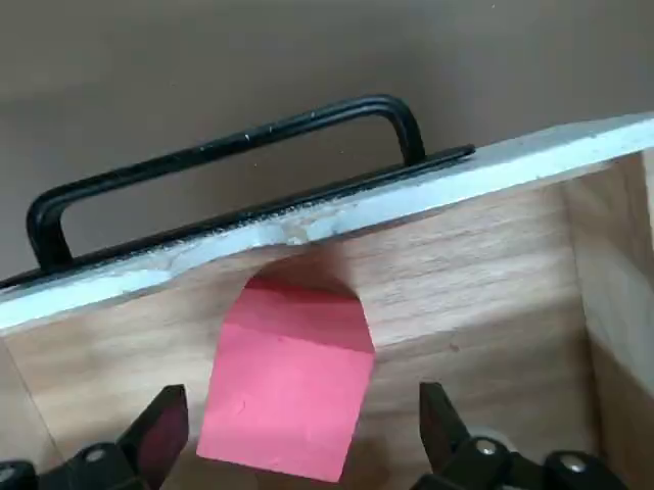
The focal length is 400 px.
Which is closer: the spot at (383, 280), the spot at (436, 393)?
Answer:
The spot at (436, 393), by the look of it.
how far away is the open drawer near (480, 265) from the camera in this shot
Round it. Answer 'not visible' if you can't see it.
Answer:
It's roughly 0.21 m from the lens.
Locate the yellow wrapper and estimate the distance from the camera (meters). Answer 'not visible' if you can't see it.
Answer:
not visible
